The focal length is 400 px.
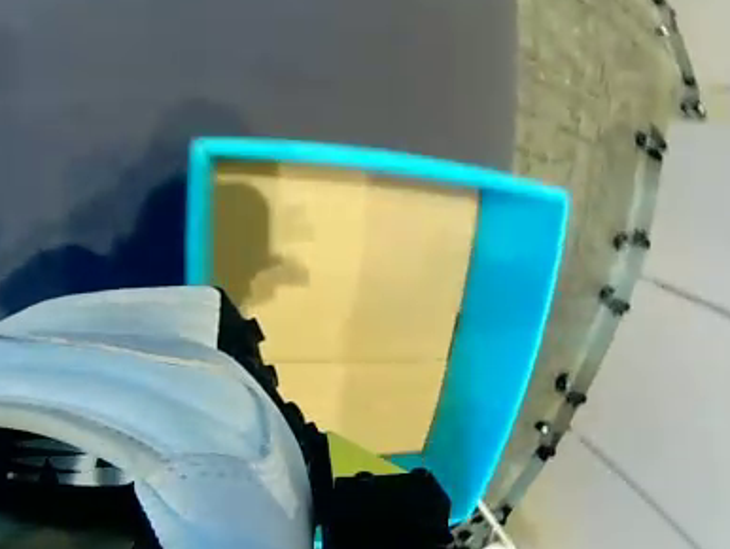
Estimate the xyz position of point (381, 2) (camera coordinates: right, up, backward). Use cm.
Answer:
(2.9, 28.7, -35.3)

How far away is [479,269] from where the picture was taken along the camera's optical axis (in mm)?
435

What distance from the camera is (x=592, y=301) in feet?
5.614

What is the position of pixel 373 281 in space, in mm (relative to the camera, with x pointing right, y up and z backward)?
(9, -7, -423)

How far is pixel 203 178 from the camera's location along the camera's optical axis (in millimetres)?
222

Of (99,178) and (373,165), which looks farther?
(99,178)

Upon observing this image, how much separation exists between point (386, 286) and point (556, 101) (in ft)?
4.574

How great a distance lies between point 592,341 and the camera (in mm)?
1797

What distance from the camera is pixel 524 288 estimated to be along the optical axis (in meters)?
0.362

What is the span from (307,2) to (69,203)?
31.2 cm

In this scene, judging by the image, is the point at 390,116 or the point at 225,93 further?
the point at 390,116

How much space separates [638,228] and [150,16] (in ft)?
7.065

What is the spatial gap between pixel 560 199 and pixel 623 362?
5.722 feet

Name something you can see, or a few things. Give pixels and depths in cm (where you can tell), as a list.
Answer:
- shoebox [515, 315]: 37.4 cm
- shoe [44, 430]

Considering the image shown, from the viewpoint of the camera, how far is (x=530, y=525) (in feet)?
5.568

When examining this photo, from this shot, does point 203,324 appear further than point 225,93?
No

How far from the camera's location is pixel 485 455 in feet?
1.285

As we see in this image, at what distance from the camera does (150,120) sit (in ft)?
1.034
